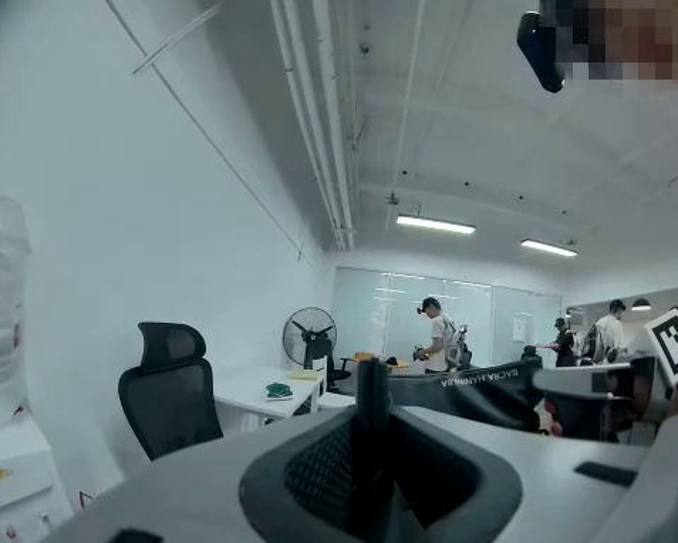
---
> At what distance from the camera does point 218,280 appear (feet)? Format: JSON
{"result_ft": 5}
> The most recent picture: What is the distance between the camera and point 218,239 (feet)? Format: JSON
{"result_ft": 5}
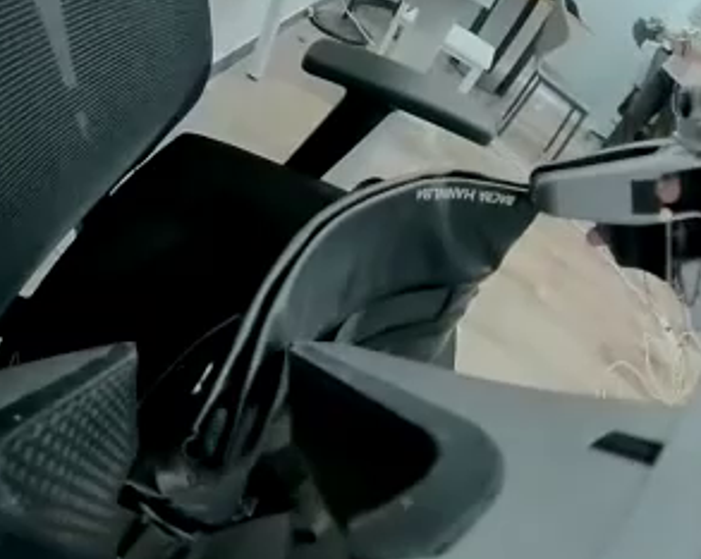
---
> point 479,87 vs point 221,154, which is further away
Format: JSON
{"result": "point 479,87"}
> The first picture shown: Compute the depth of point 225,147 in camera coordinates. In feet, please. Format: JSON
{"result_ft": 4}
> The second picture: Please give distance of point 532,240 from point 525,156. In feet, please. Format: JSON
{"result_ft": 2}
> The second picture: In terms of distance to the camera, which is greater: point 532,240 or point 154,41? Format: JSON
{"result": "point 532,240"}
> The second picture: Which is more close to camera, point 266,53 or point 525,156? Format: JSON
{"result": "point 266,53"}
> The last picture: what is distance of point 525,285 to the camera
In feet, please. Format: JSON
{"result_ft": 5}
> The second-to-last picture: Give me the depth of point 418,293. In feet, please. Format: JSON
{"result_ft": 13}
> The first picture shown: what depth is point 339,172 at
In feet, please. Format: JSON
{"result_ft": 7}
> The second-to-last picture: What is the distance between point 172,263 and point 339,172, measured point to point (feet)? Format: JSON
{"result_ft": 6}
